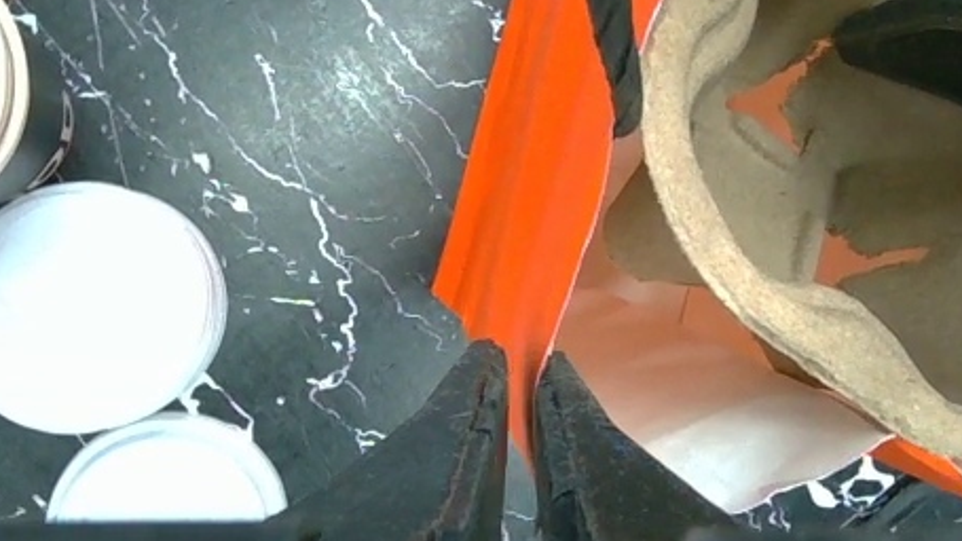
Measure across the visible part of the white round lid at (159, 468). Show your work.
Real size ≈ 7.7 cm
Opposite edges: (66, 468), (273, 468)
Size in pixels = 273 - 66 = 207 px
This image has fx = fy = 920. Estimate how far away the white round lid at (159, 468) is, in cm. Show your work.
Depth = focal length · real size / size in pixels = 920 · 7.7 / 207 = 34.2 cm
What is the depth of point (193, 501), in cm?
35.2
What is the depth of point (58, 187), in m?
0.33
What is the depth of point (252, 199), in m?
0.37
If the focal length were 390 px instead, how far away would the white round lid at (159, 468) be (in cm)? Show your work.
Depth = focal length · real size / size in pixels = 390 · 7.7 / 207 = 14.5 cm
